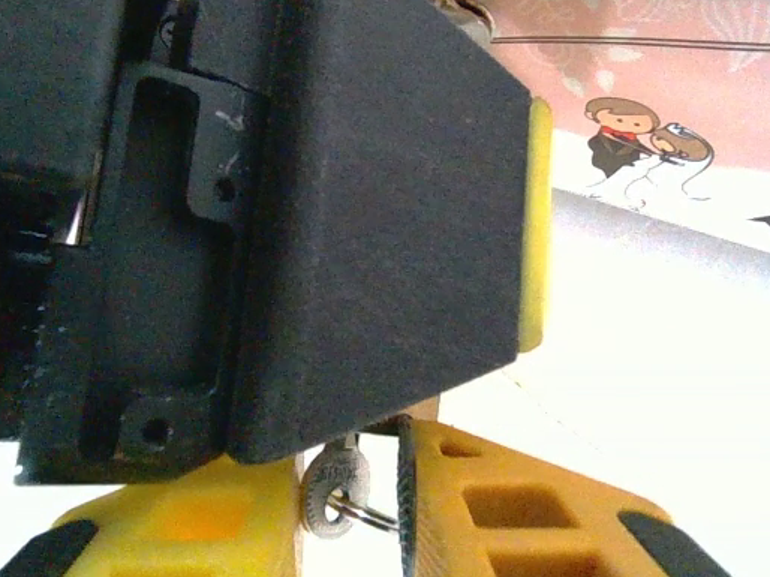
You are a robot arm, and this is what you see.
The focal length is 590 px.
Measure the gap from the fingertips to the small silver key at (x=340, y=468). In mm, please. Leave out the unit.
3

